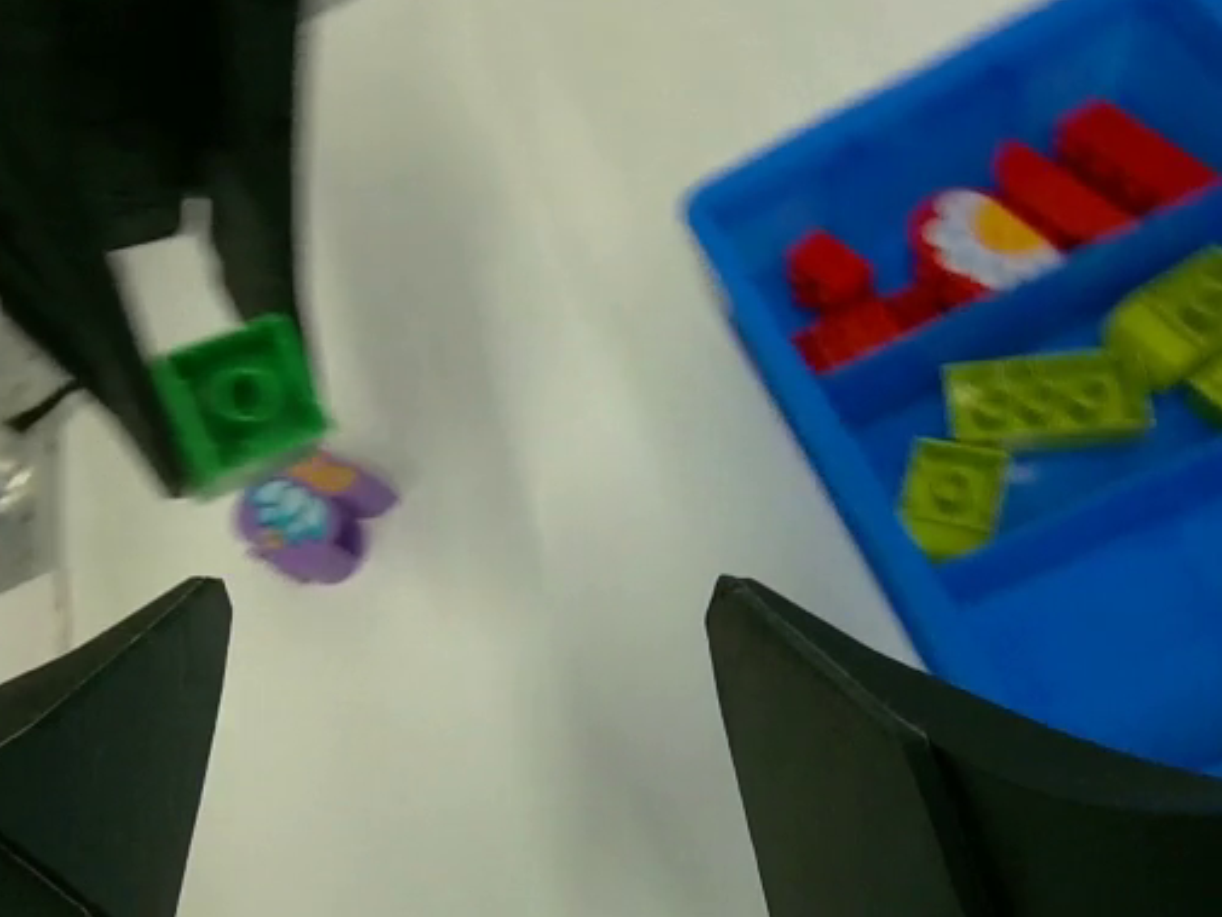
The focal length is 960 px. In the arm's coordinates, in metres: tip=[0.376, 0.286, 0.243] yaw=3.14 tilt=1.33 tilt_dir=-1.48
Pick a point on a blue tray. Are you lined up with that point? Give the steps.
Blue tray: pixel (1092, 620)
Where the gripper would land if it went straight down: (717, 800)
Error right in the image ≈ 0.140 m
Error up in the image ≈ 0.052 m
Image right, in the arm's axes = (cos(yaw), sin(yaw)) = (cos(3.14), sin(3.14)) = (-1.000, 0.002)
Image up, in the arm's axes = (-sin(yaw), cos(yaw)) = (-0.002, -1.000)
Move = error right × image right + error up × image up = 0.140 × (-1.000, 0.002) + 0.052 × (-0.002, -1.000) = (-0.140, -0.052) m
Goal = tip + move = (0.376, 0.286) + (-0.140, -0.052) = (0.236, 0.234) m
Length of the move = √((-0.140)² + (-0.052)²) = 0.149 m
Lined up (within 0.02 m)? 0.149 ≥ 0.02, so no
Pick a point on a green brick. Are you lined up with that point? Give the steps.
Green brick: pixel (954, 487)
Where the gripper would land if it went straight down: (717, 800)
Error right in the image ≈ 0.105 m
Error up in the image ≈ 0.103 m
Image right, in the arm's axes = (cos(yaw), sin(yaw)) = (cos(3.14), sin(3.14)) = (-1.000, 0.002)
Image up, in the arm's axes = (-sin(yaw), cos(yaw)) = (-0.002, -1.000)
Move = error right × image right + error up × image up = 0.105 × (-1.000, 0.002) + 0.103 × (-0.002, -1.000) = (-0.105, -0.103) m
Goal = tip + move = (0.376, 0.286) + (-0.105, -0.103) = (0.271, 0.183) m
Length of the move = √((-0.105)² + (-0.103)²) = 0.147 m
Lined up (within 0.02 m)? 0.147 ≥ 0.02, so no
